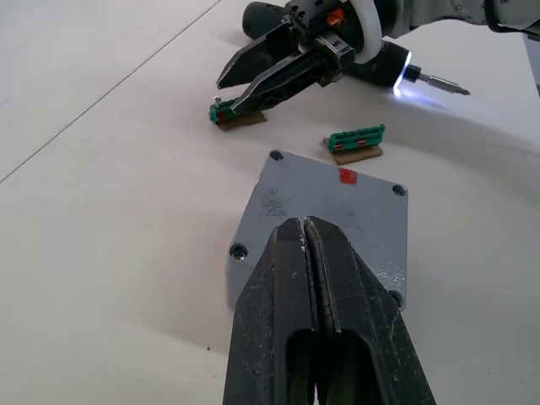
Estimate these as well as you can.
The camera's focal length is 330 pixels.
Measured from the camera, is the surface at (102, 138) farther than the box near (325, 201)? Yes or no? Yes
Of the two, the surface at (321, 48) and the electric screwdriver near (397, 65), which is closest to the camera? The surface at (321, 48)
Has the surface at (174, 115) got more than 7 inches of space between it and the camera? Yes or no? Yes
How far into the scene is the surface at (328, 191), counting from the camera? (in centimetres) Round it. ~17 centimetres
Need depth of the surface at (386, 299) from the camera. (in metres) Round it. ~0.07 metres
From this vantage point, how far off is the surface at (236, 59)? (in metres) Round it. ~0.26 metres
